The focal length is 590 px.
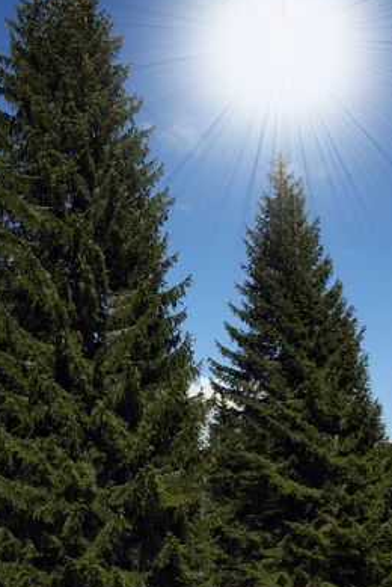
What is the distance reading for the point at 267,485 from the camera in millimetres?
15991

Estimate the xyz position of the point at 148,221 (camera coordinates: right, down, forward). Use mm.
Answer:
(-996, -1496, 12402)

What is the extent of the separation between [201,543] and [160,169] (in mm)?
7986

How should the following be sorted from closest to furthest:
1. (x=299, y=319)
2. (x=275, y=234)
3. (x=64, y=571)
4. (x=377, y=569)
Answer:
(x=64, y=571)
(x=377, y=569)
(x=299, y=319)
(x=275, y=234)

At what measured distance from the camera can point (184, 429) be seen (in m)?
10.9

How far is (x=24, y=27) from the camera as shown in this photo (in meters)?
14.1

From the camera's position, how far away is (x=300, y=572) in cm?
1379

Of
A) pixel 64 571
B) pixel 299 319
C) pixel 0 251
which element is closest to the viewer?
pixel 64 571

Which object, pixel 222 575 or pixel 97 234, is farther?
pixel 222 575

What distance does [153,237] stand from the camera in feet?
41.1

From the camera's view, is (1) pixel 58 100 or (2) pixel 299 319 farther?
(2) pixel 299 319

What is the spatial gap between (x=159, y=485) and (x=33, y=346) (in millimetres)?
3321

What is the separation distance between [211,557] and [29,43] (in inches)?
468

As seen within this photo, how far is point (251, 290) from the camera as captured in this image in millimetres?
20220

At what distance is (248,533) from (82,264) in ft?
28.4

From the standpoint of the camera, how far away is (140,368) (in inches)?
442

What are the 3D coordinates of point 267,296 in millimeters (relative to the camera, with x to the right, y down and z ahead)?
(2309, 114, 19385)

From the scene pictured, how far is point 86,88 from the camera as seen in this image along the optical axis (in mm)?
13443

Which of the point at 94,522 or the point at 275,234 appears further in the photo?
the point at 275,234

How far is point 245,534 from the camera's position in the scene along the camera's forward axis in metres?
15.2

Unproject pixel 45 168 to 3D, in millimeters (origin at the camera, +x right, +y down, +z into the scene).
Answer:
(-3018, -2505, 11925)

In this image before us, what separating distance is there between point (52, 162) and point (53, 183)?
0.70m

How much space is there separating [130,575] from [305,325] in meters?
9.19
